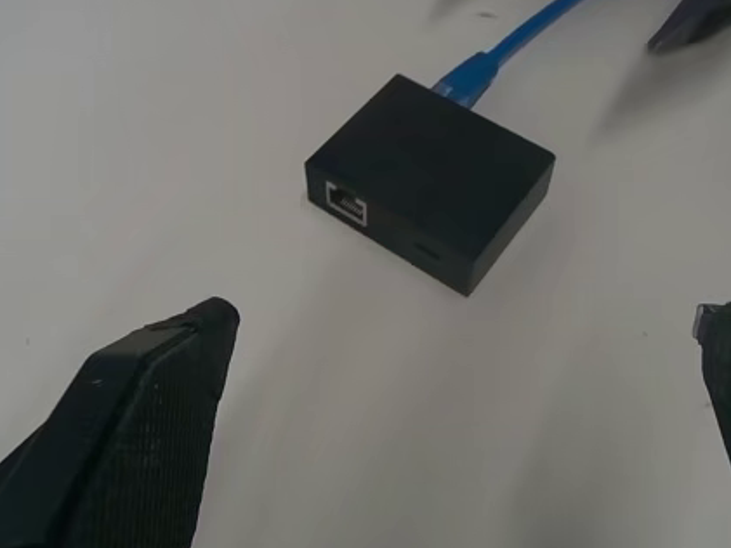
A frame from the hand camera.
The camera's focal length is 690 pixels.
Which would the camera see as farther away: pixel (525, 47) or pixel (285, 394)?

Pixel (525, 47)

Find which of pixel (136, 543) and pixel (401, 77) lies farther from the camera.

Pixel (401, 77)

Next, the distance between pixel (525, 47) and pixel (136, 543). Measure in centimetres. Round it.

About 20 centimetres

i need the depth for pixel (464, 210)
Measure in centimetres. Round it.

About 18 centimetres

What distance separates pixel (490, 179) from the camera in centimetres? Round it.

About 18 centimetres

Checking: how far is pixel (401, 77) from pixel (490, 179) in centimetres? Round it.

About 4 centimetres

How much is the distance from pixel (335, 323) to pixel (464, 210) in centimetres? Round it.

About 4 centimetres

